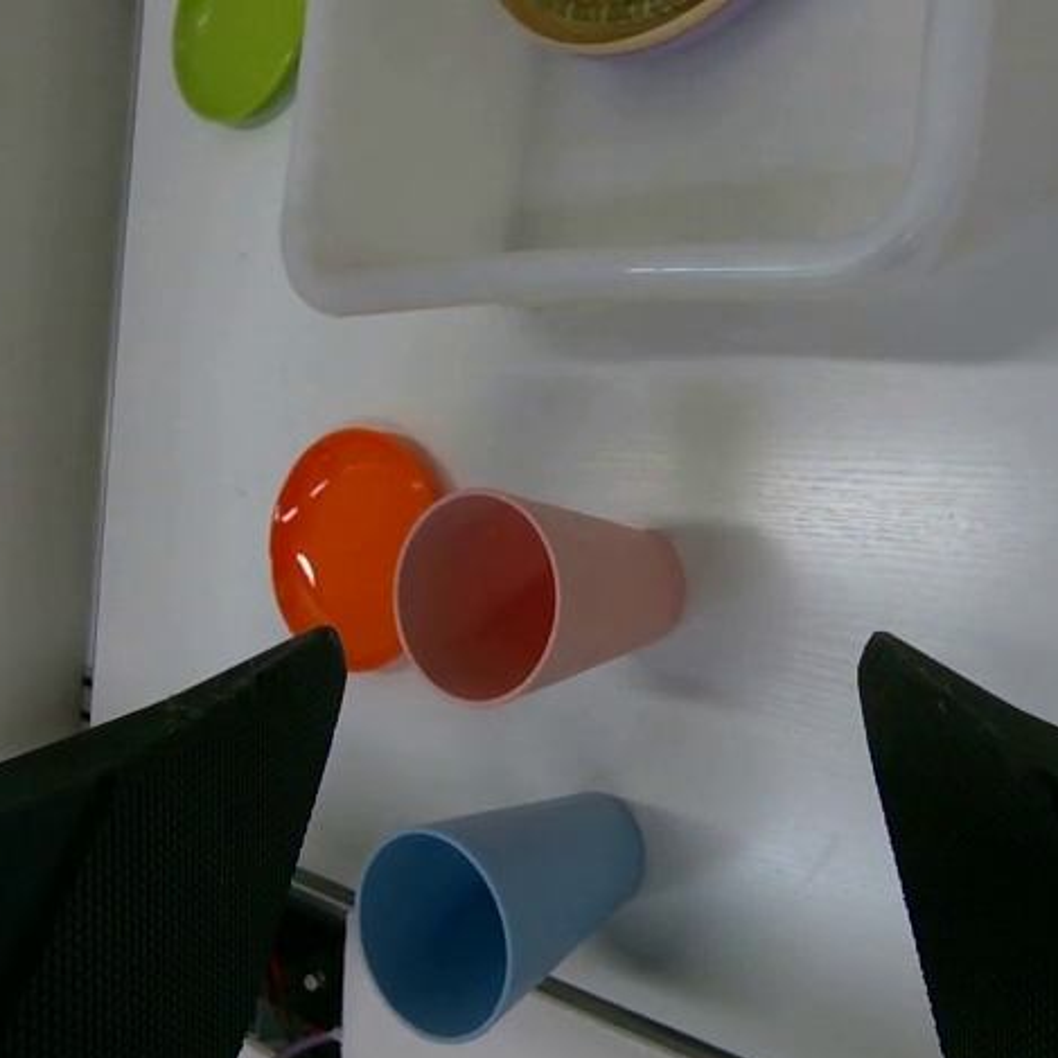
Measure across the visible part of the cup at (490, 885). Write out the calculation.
Physical size ≈ 12.9 cm
Opposite edges: (378, 989), (589, 795)
Size in pixels = √((589 - 378)² + (989 - 795)²) = 287 px
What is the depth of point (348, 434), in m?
0.55
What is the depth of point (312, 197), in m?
0.41
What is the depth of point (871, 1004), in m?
0.39
